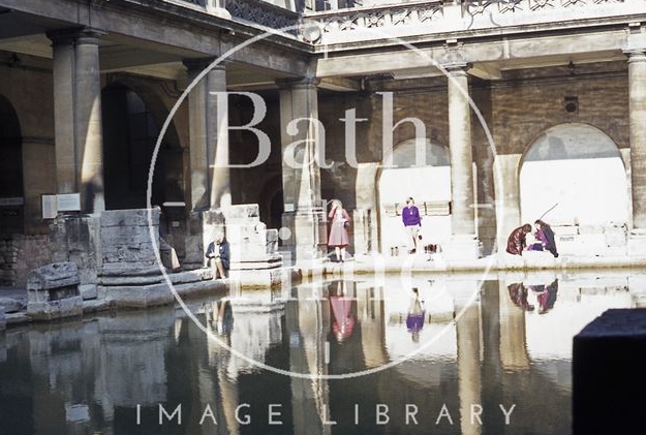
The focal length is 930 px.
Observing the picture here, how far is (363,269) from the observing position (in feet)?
70.5

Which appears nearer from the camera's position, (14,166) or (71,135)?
(71,135)

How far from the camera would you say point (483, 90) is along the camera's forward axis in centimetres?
2652

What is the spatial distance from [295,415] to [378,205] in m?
21.4

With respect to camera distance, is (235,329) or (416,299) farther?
(416,299)

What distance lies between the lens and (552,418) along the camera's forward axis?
21.1 ft

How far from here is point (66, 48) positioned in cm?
1600

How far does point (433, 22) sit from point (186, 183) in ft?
25.9

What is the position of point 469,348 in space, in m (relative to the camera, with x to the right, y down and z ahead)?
(1.53, 1.37, 9.73)

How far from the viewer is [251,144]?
28.6 m

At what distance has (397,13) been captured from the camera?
23.2 metres

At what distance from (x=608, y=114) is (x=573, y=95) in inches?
43.0

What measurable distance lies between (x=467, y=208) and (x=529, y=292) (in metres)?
6.87

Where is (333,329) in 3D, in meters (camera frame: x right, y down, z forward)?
(0.13, 1.42, 11.84)

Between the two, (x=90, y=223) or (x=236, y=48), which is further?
(x=236, y=48)

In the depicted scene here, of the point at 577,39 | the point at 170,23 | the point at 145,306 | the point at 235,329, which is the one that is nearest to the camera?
the point at 235,329

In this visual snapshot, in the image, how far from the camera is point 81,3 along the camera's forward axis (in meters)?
15.8

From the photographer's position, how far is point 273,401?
7313 mm

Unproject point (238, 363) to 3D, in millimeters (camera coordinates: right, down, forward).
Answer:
(-827, 1423, 9111)

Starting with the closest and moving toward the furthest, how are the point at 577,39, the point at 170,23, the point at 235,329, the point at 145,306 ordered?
the point at 235,329, the point at 145,306, the point at 170,23, the point at 577,39

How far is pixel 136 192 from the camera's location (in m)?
25.6

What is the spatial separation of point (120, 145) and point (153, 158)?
2.09 meters

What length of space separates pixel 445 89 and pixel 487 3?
494cm
